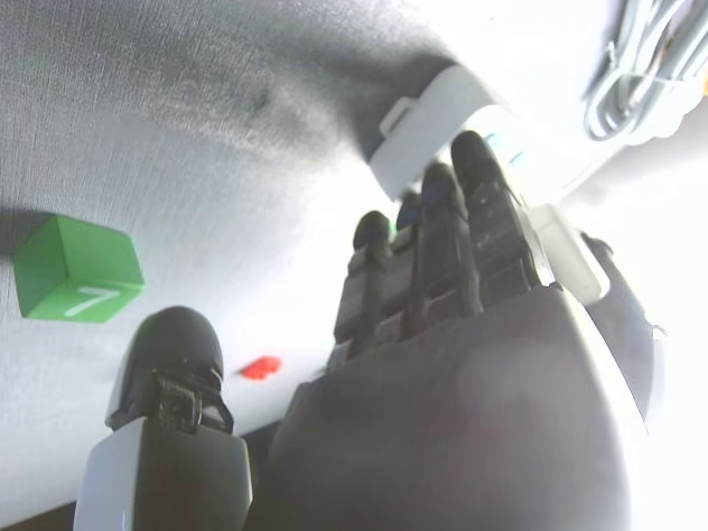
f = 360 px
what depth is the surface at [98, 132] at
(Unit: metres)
about 0.120 metres
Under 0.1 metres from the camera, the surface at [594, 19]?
no
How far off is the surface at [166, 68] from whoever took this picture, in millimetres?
about 115 millimetres
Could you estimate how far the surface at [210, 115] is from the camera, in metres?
about 0.134 metres
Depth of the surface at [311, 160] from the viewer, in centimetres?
about 17.5 centimetres
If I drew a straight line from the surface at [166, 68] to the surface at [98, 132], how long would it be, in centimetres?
about 3.1 centimetres
